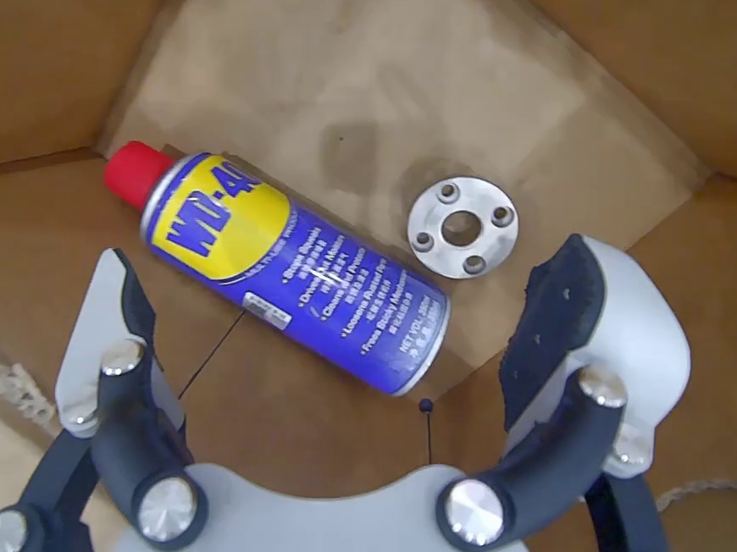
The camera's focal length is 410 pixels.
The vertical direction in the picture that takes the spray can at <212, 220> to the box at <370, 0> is up.
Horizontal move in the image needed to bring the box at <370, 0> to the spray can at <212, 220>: left.
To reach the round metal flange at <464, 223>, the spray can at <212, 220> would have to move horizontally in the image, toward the right.
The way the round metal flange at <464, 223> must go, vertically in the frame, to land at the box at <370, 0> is up.
